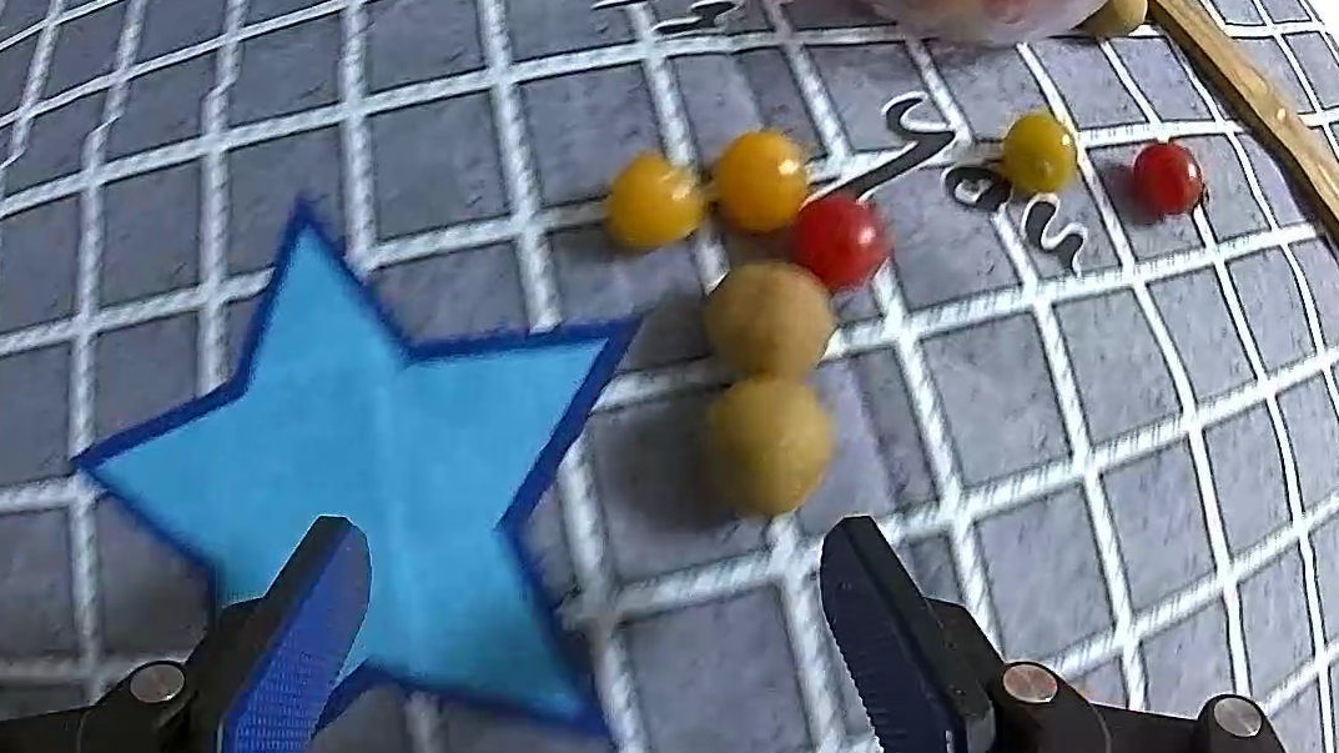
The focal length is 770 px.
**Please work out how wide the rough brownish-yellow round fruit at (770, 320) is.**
approx. 26 millimetres

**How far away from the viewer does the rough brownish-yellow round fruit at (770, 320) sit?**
approx. 146 millimetres

